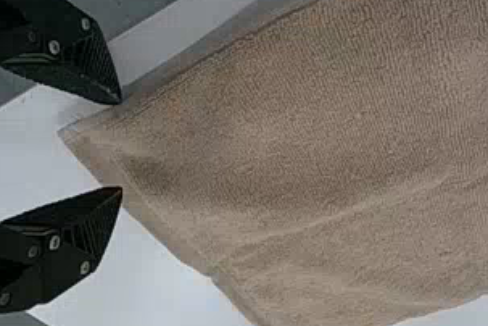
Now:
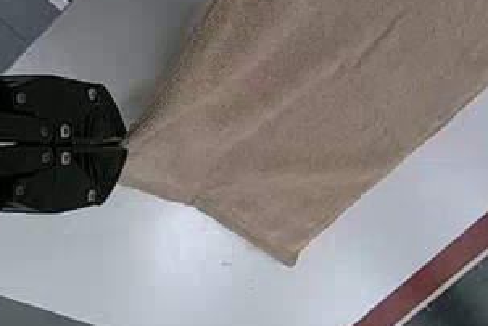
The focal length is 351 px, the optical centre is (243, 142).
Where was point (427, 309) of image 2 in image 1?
out of view
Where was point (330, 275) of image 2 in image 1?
out of view
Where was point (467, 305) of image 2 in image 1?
out of view
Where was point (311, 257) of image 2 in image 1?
out of view
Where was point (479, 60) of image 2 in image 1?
out of view
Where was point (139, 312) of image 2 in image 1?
out of view
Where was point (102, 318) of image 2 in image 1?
out of view
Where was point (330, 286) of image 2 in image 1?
out of view
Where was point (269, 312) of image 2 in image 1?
out of view
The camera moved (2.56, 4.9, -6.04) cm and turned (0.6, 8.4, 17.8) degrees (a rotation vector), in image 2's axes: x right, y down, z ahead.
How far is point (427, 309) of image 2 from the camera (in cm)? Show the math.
Match in image 1: out of view, so can't triangulate
Estimated depth ≈ 275.9 cm
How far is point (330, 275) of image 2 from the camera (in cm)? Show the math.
Match in image 1: out of view, so can't triangulate
Estimated depth ≈ 48.2 cm
